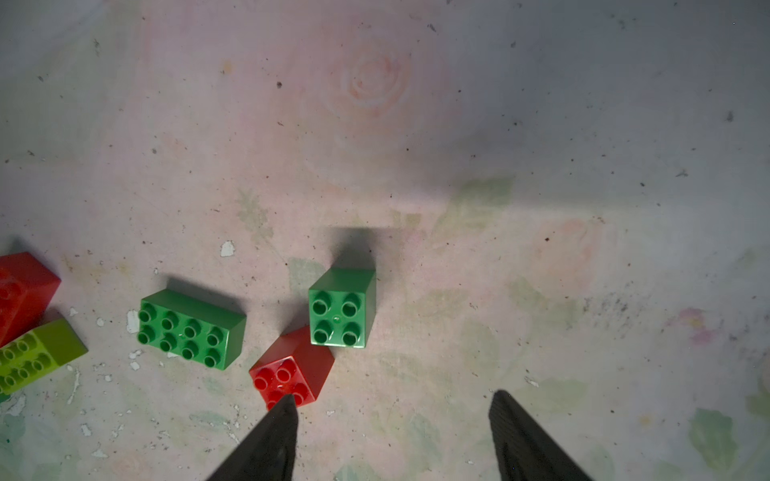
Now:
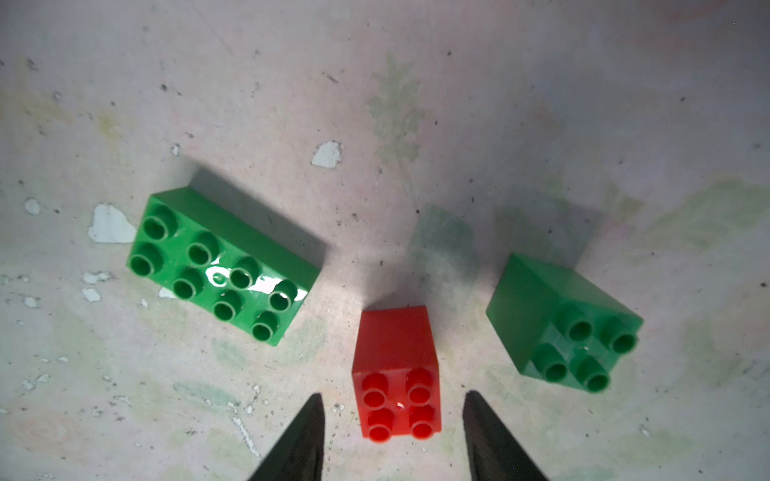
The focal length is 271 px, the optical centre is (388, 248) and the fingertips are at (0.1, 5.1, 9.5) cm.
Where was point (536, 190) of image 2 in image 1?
[348, 229]
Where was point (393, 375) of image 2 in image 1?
[272, 367]
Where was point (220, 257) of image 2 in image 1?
[180, 322]
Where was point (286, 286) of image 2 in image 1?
[215, 330]
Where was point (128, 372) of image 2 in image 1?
[163, 412]
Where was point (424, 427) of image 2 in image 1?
[296, 397]
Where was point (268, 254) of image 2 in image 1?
[205, 314]
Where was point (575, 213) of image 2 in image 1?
[380, 234]
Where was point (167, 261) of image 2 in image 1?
[157, 333]
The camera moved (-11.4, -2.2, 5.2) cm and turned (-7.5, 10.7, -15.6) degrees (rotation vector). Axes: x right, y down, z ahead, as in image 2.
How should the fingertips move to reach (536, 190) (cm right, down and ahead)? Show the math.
In image 1: (348, 229)
Lens distortion: small
Without the rotation = (348, 229) rotated by (7.5, -10.7, 15.6) degrees = (306, 173)
Parallax in x = 306 - 536 = -230 px
Pixels from centre = 306 - 388 = -82 px
Depth = (focal length * move right - pixels from centre * move ahead) / parallax = (271 * (-11.4) - (-82) * 5.2) / (-230) = (-3089.4 - (-426.4)) / (-230) = -2663 / (-230) = 11.6 cm
Right of the camera ~ 6.3 cm
Down from the camera ~ -2.3 cm
From the fingertips = (right, down, depth) - fingertips = (6.3, -2.3, 11.6) - (0.1, 5.1, 9.5) = (6.2, -7.4, 2.1) cm
If I closed now, would that point be between the fingertips? no
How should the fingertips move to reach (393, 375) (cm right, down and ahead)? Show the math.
In image 1: (272, 367)
Lens distortion: small
Without the rotation = (272, 367) rotated by (7.5, -10.7, 15.6) degrees = (187, 294)
Parallax in x = 187 - 393 = -206 px
Pixels from centre = 187 - 388 = -201 px
Depth = (focal length * move right - pixels from centre * move ahead) / parallax = (271 * (-11.4) - (-201) * 5.2) / (-206) = (-3089.4 - (-1045.2)) / (-206) = -2044.2 / (-206) = 9.9 cm
Right of the camera ~ 0.2 cm
Down from the camera ~ 4.3 cm
From the fingertips = (right, down, depth) - fingertips = (0.2, 4.3, 9.9) - (0.1, 5.1, 9.5) = (0.1, -0.8, 0.4) cm
If I closed now, would that point be between the fingertips? maybe
